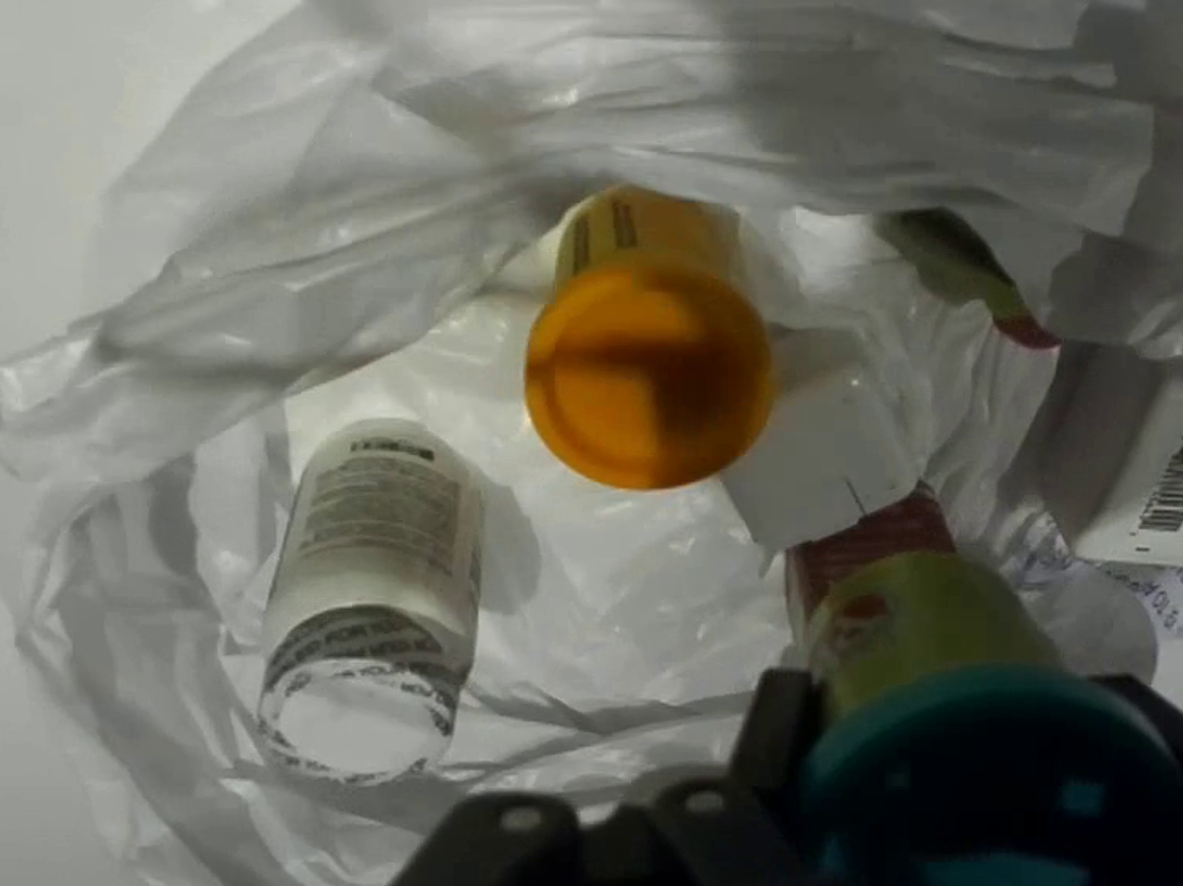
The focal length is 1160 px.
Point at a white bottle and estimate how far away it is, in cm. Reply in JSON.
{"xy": [376, 577], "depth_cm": 24.7}
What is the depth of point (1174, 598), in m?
0.333
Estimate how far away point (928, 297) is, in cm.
28.2
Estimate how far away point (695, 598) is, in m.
0.334
